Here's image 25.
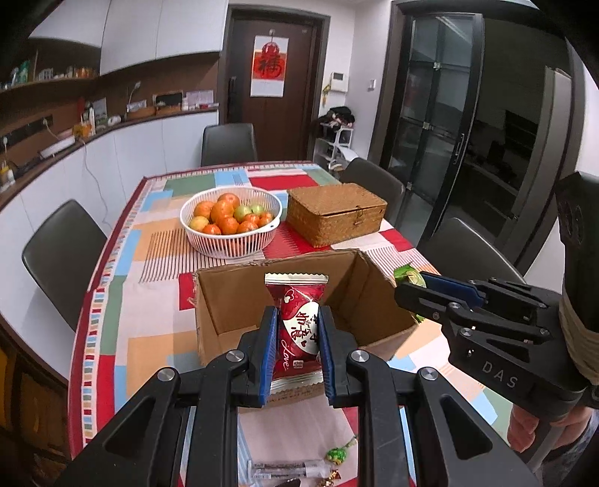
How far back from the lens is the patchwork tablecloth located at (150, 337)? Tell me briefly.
Close to 32.9 centimeters.

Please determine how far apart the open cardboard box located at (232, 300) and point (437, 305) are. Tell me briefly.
About 26.3 centimeters.

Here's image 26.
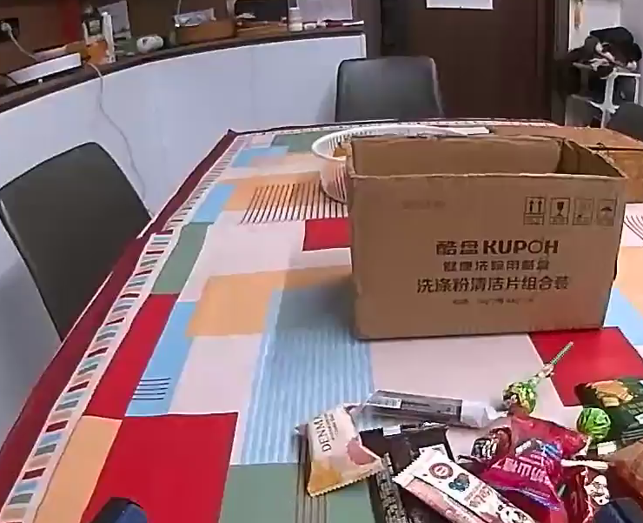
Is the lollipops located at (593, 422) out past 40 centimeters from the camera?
No.

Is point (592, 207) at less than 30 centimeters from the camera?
No.

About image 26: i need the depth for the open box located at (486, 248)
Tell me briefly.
Roughly 42.2 centimeters.

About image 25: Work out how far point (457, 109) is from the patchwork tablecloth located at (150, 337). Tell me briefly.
roughly 180.7 centimeters

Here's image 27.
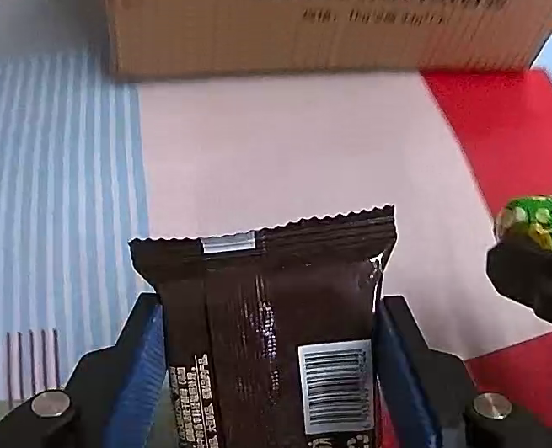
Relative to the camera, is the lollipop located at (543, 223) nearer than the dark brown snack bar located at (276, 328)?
No.

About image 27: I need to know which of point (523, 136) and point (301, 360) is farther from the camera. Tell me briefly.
Point (523, 136) is further.

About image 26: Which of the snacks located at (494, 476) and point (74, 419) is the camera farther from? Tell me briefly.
I'd go with point (74, 419).

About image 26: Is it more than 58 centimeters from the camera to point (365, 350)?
No.

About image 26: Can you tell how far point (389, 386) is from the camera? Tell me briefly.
It's roughly 41.5 centimeters from the lens.

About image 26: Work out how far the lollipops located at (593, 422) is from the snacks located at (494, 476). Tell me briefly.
Just about 8.8 centimeters.

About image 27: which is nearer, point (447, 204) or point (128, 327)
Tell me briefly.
Point (128, 327) is nearer the lens.

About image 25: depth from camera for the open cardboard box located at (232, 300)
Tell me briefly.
Roughly 31.2 centimeters from the viewpoint.

